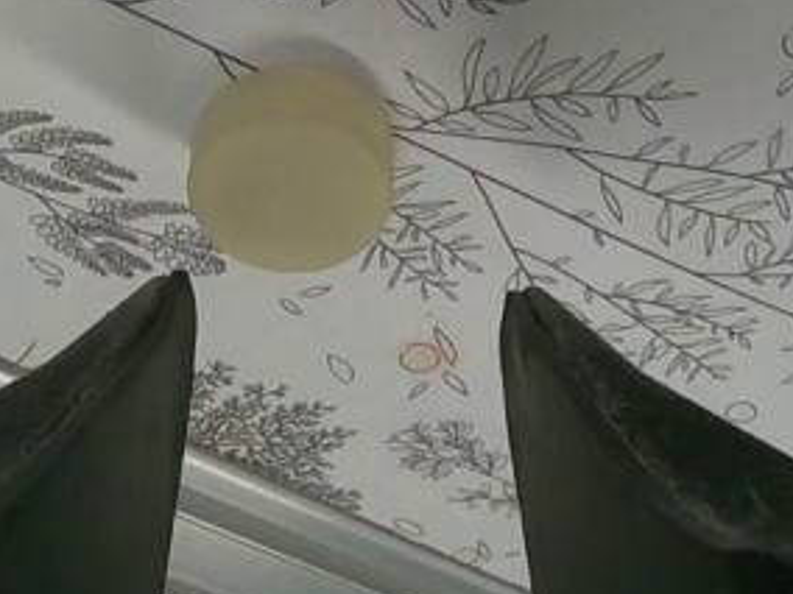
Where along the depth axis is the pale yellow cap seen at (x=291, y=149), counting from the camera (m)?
0.151
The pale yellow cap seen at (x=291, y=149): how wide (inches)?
1.1
